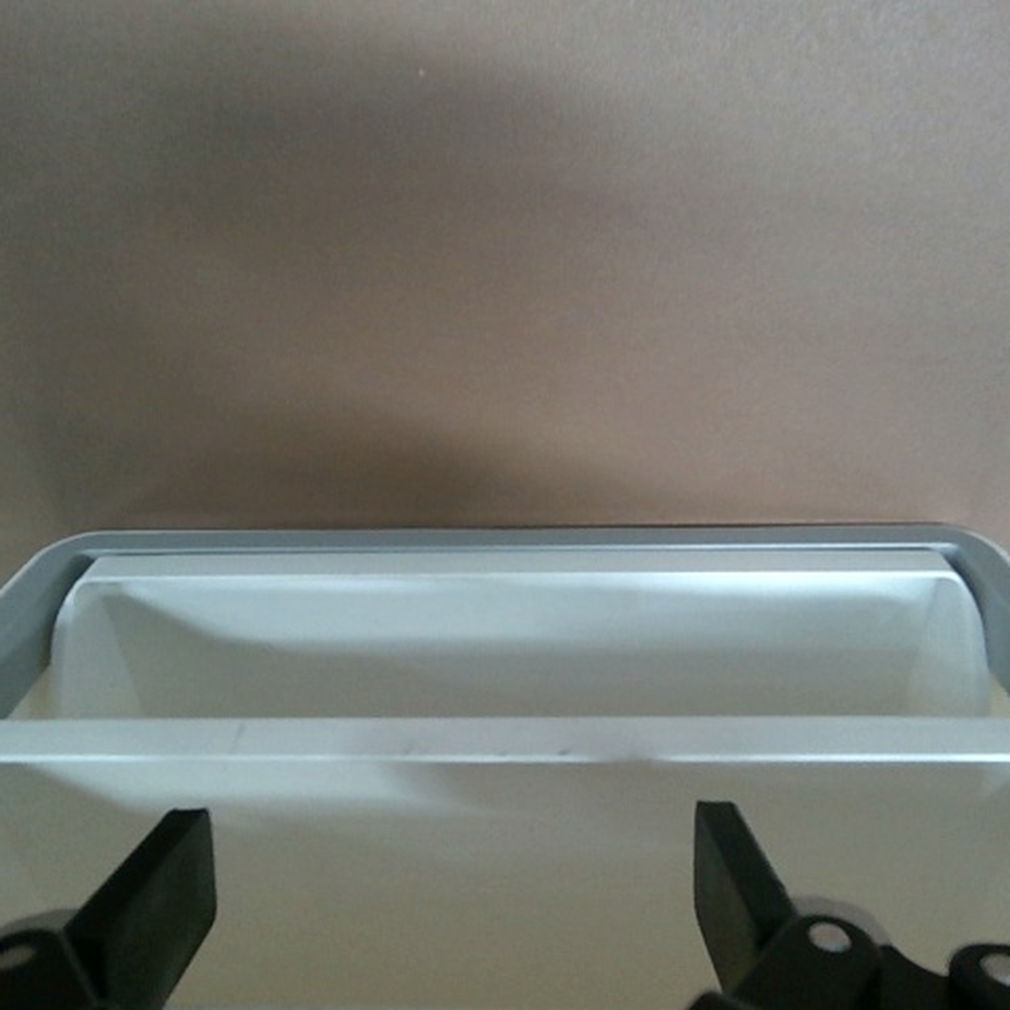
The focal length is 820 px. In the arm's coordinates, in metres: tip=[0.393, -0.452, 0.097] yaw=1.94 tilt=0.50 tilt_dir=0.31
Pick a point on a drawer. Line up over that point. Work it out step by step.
Drawer: pixel (503, 813)
Where the gripper would land: (462, 774)
Gap right in the image ≈ 0.008 m
Gap up in the image ≈ -0.010 m
Image right, in the arm's axes = (cos(yaw), sin(yaw)) = (cos(1.94), sin(1.94)) = (-0.361, 0.933)
Image up, in the arm's axes = (-sin(yaw), cos(yaw)) = (-0.933, -0.361)
Move = gap right × image right + gap up × image up = 0.008 × (-0.361, 0.933) + (-0.010) × (-0.933, -0.361) = (0.006, 0.011) m
Target = tip + move = (0.393, -0.452) + (0.006, 0.011) = (0.399, -0.441) m
Distance to move = √(0.006² + 0.011²) = 0.013 m
Lined up before moving (within 0.02 m)? 0.013 < 0.02, so yes
